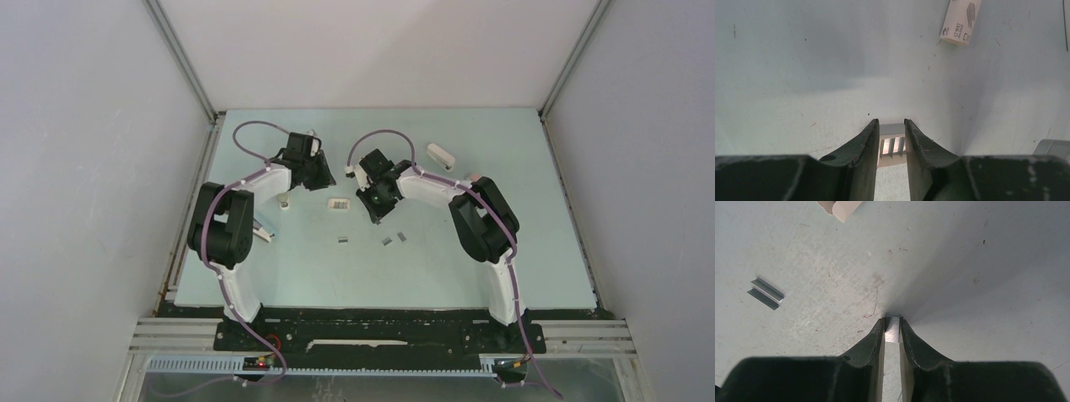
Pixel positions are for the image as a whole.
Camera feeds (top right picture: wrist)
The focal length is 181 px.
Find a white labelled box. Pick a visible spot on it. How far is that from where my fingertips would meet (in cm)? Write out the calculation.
Where the fingertips would meet: pixel (891, 122), depth ≈ 14.9 cm
White labelled box: pixel (961, 21), depth ≈ 18.1 cm
Forward = object depth - fingertip depth = 18.1 - 14.9 = 3.2 cm
Right of the fingertips ≈ 7.0 cm
Down from the fingertips ≈ -9.8 cm
Distance = √(forward² + right² + down²) = √(3.2² + 7.0² + (-9.8)²) = 12.5 cm
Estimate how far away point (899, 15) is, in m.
0.172
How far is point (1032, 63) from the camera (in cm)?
28.2
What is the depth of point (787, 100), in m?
0.152
